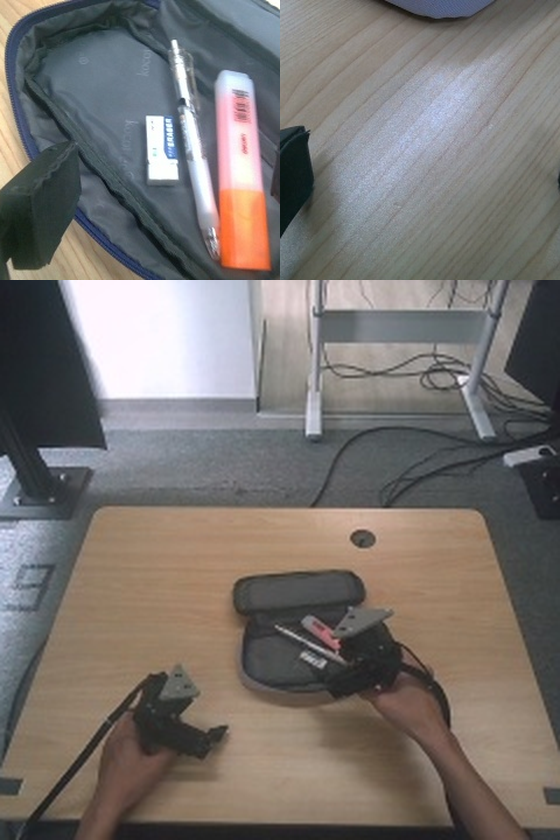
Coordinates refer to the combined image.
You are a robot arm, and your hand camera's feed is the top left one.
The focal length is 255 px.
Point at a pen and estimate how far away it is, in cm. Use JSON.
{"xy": [193, 137], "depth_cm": 15.9}
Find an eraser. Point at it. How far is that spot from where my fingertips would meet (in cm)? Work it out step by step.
Where the fingertips would meet: at (173, 154), depth ≈ 11.2 cm
Eraser: at (161, 151), depth ≈ 15.6 cm
Ahead = object depth − fingertip depth = 15.6 − 11.2 = 4.4 cm
Right of the fingertips ≈ -0.4 cm
Down from the fingertips ≈ 0.0 cm
Total distance = √(ahead² + right² + down²) = √(4.4² + (-0.4)² + 0.0²) = 4.4 cm
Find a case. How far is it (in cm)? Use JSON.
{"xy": [82, 75], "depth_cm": 17.9}
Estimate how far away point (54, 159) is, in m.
0.078
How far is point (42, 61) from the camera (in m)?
0.178
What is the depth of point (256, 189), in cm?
13.9
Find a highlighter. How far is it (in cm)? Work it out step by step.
Location: (240, 169)
Edge pixels: (218, 172), (261, 169)
Size in the image = √((261 − 218)² + (172 − 169)²) = 43 px
Physical size ≈ 2.4 cm
Depth = focal length × physical size ÷ size in the image = 255 × 2.4 ÷ 43 = 14.2 cm
